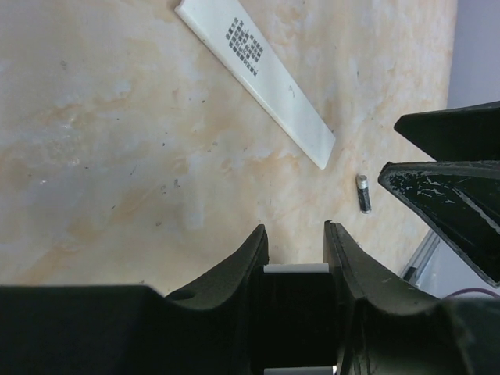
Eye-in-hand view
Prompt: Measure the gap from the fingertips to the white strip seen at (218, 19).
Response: 103 mm.

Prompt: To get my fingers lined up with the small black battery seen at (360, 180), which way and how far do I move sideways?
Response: 55 mm right.

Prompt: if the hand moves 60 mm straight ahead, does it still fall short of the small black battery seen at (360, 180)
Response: Yes.

